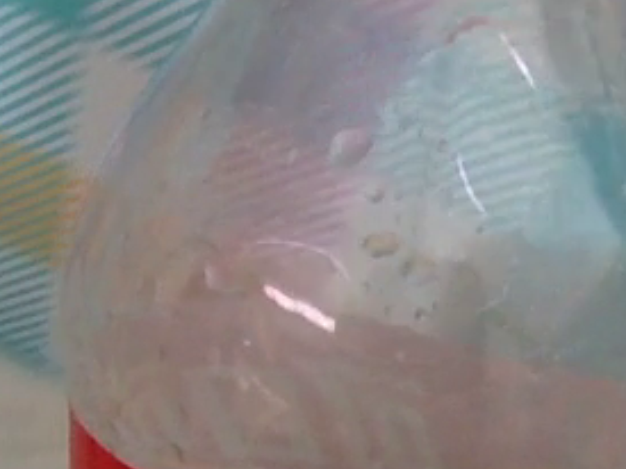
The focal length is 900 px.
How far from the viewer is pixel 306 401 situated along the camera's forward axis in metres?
0.061

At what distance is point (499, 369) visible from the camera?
63 millimetres

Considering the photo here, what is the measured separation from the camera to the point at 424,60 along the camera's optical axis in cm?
7.5

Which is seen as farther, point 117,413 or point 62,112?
point 62,112

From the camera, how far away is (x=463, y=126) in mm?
73

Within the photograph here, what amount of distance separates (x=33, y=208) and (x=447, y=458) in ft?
1.846

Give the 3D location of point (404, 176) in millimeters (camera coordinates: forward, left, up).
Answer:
(70, -7, 4)

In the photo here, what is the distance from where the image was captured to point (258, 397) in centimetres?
6.2

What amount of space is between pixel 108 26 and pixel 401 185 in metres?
0.456

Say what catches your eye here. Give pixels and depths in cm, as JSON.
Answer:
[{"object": "red-labelled Coke bottle", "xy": [376, 445], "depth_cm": 6.0}]

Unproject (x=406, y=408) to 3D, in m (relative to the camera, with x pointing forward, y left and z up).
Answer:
(0.061, -0.006, -0.012)

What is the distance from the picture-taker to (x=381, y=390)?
6.2cm

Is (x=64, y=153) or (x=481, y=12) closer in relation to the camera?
(x=481, y=12)

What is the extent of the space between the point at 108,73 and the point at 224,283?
1.534 feet

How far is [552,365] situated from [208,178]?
0.031m

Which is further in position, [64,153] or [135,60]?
[64,153]

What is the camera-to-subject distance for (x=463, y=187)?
0.070m

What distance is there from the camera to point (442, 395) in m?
0.062
